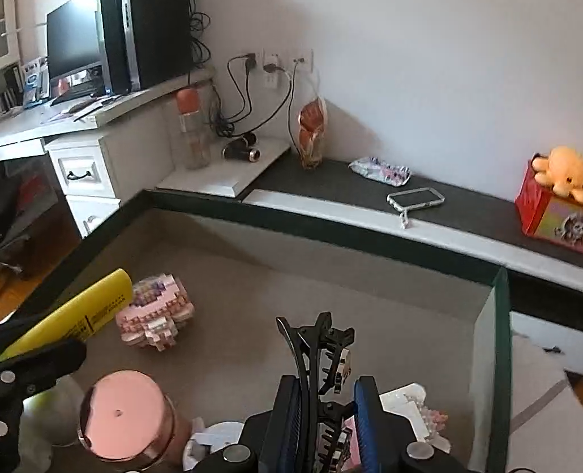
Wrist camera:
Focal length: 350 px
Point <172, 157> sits 1.067 m from the camera.
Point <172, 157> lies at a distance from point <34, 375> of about 1.045 m.
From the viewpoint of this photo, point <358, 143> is 1.111 m away.
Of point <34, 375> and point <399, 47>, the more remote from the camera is point <399, 47>.
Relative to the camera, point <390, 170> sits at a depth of 1.063 m.
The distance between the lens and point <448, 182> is 1.054 m.
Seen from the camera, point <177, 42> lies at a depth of 0.975 m.
